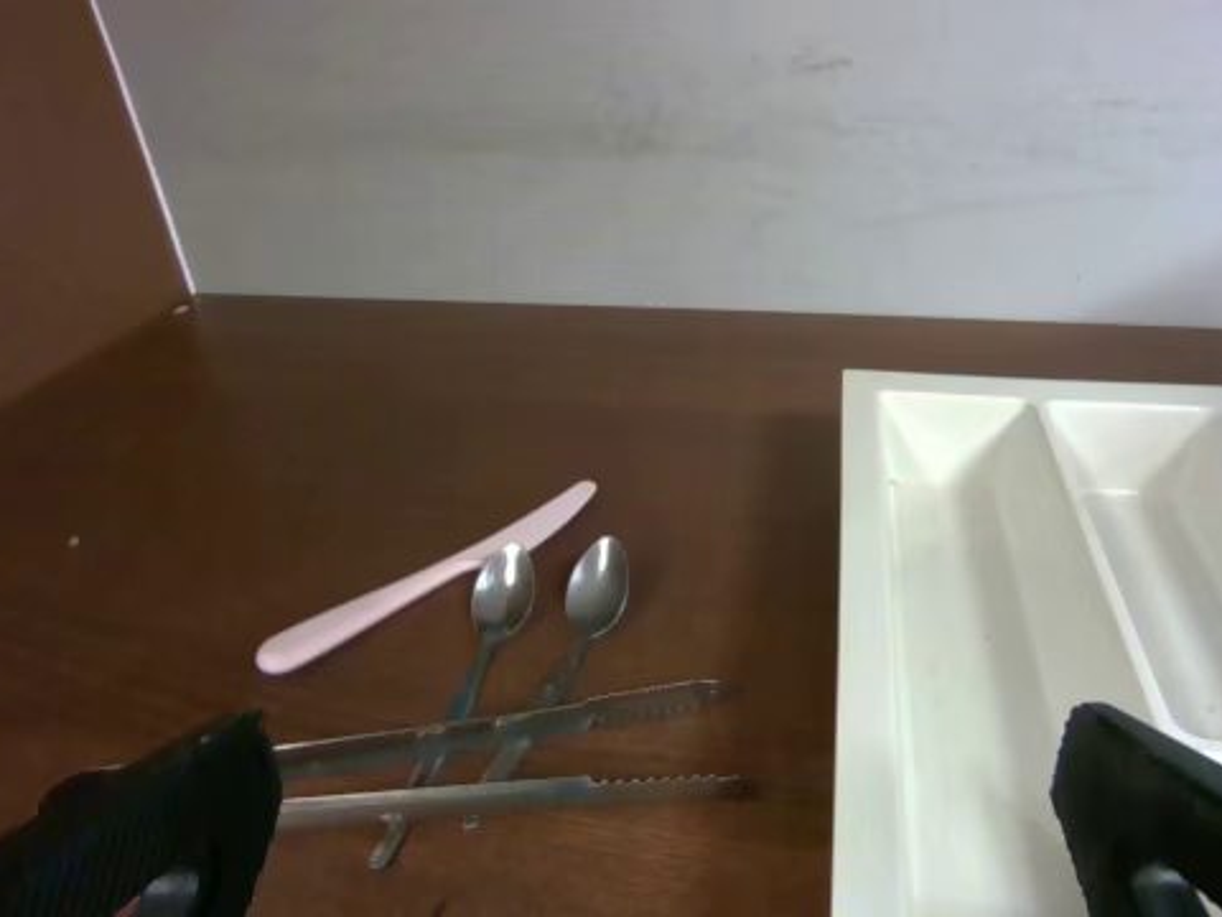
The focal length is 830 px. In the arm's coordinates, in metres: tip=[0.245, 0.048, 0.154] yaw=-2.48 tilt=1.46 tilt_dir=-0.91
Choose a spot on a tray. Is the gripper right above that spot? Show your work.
Tray: at (1090, 559)
Going straight down, the gripper lands: below the picture
Gap right in the picture ~ 0.151 m
Gap up in the picture ~ 0.175 m
Picture right, in the arm's axes = (cos(yaw), sin(yaw)) = (cos(-2.48), sin(-2.48)) = (-0.789, -0.614)
Picture up, in the arm's axes = (-sin(yaw), cos(yaw)) = (0.614, -0.789)
Move = gap right * picture right + gap up * picture up = 0.151 * (-0.789, -0.614) + 0.175 * (0.614, -0.789) = (-0.012, -0.231) m
New position = tip + move = (0.245, 0.048) + (-0.012, -0.231) = (0.233, -0.183) m
Distance to move = sqrt((-0.012)**2 + (-0.231)**2) = 0.231 m
Lined up (within 0.02 m)? 0.231 >= 0.02, so no
